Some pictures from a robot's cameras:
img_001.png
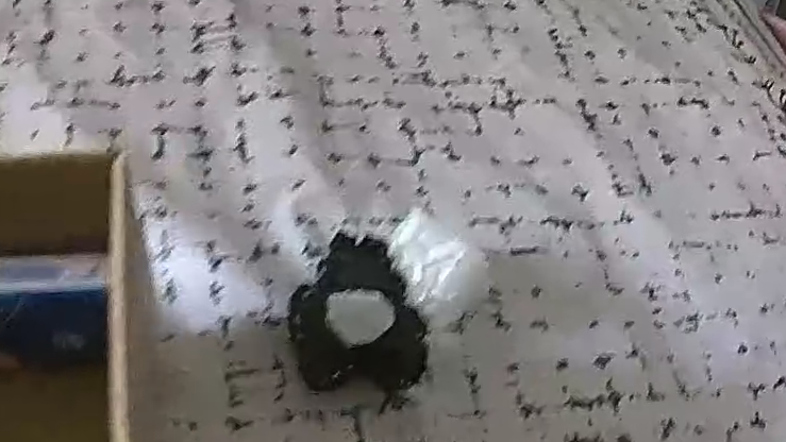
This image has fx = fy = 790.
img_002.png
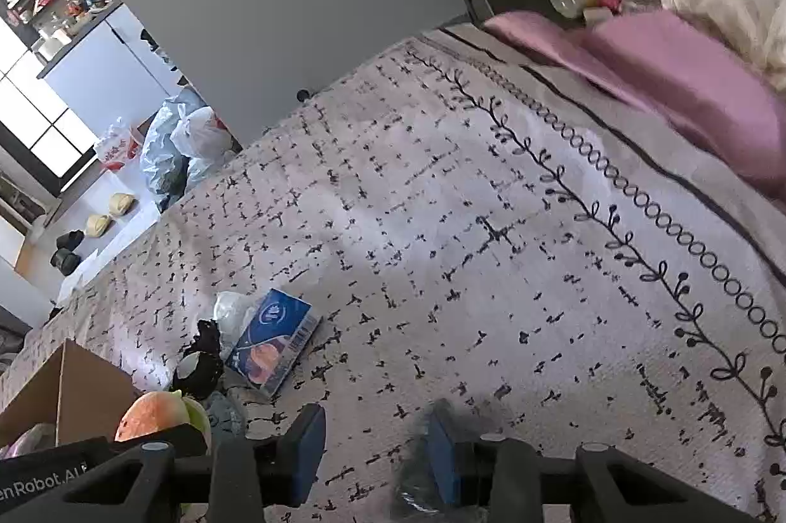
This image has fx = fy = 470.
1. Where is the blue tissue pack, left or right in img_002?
left
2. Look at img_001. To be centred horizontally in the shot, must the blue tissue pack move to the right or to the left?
right
